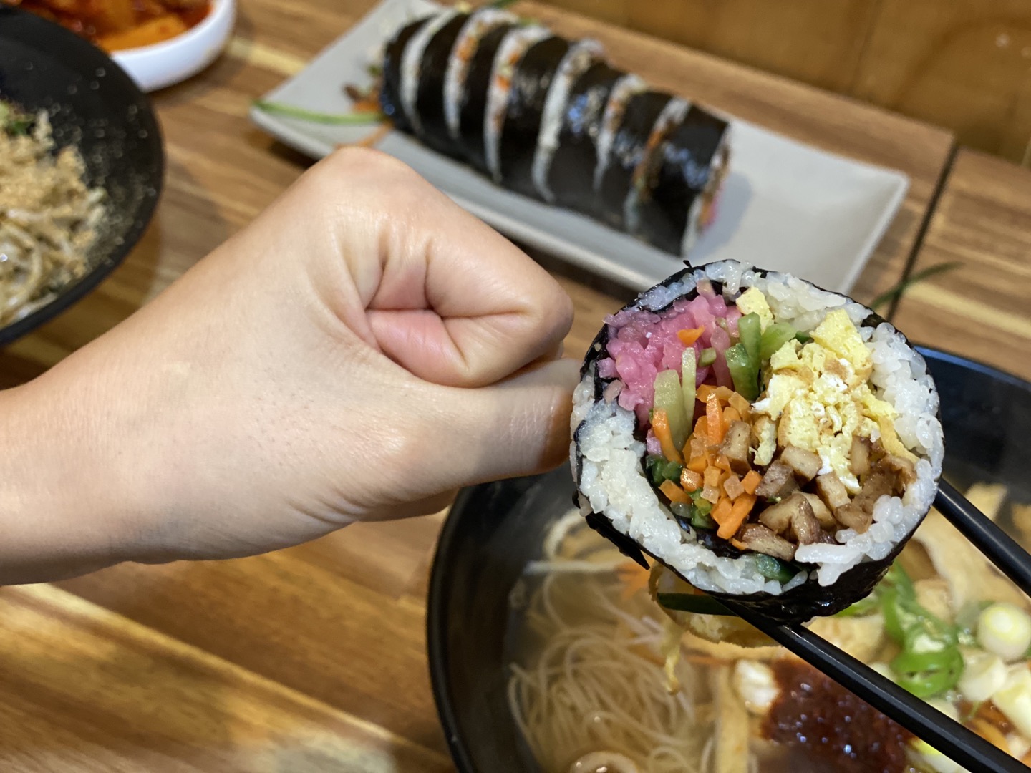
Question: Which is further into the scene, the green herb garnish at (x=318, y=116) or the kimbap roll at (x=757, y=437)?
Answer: green herb garnish

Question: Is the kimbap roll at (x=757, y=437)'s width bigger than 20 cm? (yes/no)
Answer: No.

